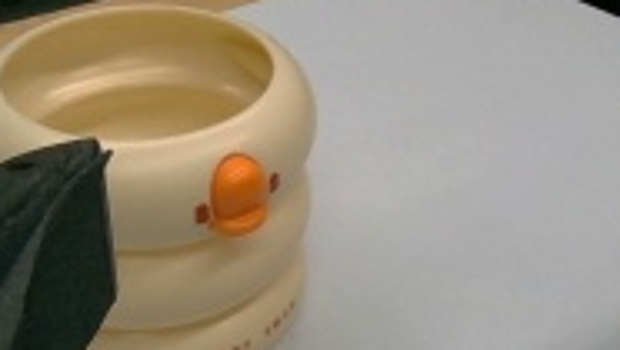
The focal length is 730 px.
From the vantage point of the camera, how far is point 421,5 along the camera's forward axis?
499mm

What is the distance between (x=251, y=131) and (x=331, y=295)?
106mm

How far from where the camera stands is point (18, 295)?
0.07 meters

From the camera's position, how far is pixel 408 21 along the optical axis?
479mm

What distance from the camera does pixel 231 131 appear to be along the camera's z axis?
0.641 feet

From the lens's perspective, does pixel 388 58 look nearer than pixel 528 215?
No

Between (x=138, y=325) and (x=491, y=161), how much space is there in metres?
0.21

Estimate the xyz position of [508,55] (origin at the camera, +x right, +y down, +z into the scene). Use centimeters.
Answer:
(12.7, -7.7, 45.1)

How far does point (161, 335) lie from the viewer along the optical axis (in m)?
0.22

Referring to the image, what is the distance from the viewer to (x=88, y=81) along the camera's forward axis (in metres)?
0.25

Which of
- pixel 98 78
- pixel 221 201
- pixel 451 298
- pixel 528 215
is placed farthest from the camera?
pixel 528 215

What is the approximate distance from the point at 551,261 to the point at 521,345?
51 millimetres

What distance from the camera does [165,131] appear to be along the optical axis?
0.27 meters

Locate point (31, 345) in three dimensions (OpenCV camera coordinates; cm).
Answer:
(-2.9, 1.8, 7.8)

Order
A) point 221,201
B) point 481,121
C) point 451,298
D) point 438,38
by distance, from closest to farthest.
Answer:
point 221,201 < point 451,298 < point 481,121 < point 438,38

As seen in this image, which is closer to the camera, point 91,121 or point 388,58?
point 91,121

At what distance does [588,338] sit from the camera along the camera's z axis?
0.891 ft

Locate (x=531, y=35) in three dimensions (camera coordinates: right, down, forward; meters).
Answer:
(0.149, -0.094, 0.473)

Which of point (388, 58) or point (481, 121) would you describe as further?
point (388, 58)

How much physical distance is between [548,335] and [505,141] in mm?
128

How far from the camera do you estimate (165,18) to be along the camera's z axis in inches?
9.77

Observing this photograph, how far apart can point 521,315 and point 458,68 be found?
193mm

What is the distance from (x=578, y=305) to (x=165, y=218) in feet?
0.58
